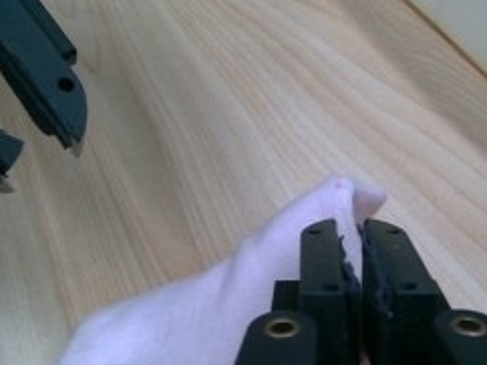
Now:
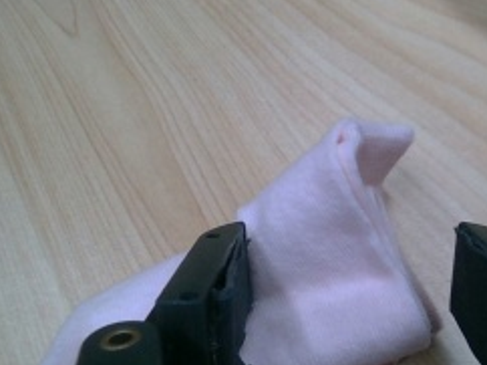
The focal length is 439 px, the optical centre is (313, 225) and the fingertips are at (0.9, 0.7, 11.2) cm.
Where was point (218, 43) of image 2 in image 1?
[226, 99]
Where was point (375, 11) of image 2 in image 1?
[363, 92]
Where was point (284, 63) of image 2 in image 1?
[282, 126]
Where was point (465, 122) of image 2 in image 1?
[430, 196]
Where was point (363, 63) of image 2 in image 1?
[349, 135]
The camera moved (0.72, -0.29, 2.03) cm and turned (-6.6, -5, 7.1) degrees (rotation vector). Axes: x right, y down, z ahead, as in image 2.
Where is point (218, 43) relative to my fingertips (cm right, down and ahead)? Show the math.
In image 1: (226, 99)
Lens distortion: small
Without the rotation = (226, 99) rotated by (6.6, 5, -7.1) degrees = (244, 55)
Shift in x = 244 - 218 = 26 px
Pixels from centre = 244 - 313 = -69 px
Depth = (focal length * move right - pixels from centre * move ahead) / shift = (439 * 0.72 - (-69) * 2.03) / 26 = (316.08 - (-140.07)) / 26 = 456.15 / 26 = 17.5 cm
Right of the camera = (x - centre x) * depth / focal length = (218 - 313) * 17.5 / 439 = -3.8 cm
Down from the camera = (y - centre y) * depth / focal length = (43 - 225) * 17.5 / 439 = -7.3 cm
From the fingertips = (right, down, depth) - fingertips = (-3.8, -7.3, 17.5) - (0.9, 0.7, 11.2) = (-4.7, -8.0, 6.3) cm
Between the fingers? no
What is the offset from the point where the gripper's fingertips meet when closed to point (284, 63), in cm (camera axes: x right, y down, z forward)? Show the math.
In image 1: (282, 126)
Lens distortion: small
Without the rotation = (282, 126) rotated by (6.6, 5, -7.1) degrees = (304, 74)
Shift in x = 304 - 284 = 20 px
Pixels from centre = 304 - 313 = -9 px
Depth = (focal length * move right - pixels from centre * move ahead) / shift = (439 * 0.72 - (-9) * 2.03) / 20 = (316.08 - (-18.27)) / 20 = 334.35 / 20 = 16.7 cm
Right of the camera = (x - centre x) * depth / focal length = (284 - 313) * 16.7 / 439 = -1.1 cm
Down from the camera = (y - centre y) * depth / focal length = (63 - 225) * 16.7 / 439 = -6.2 cm
From the fingertips = (right, down, depth) - fingertips = (-1.1, -6.2, 16.7) - (0.9, 0.7, 11.2) = (-2.0, -6.9, 5.5) cm
Between the fingers? no
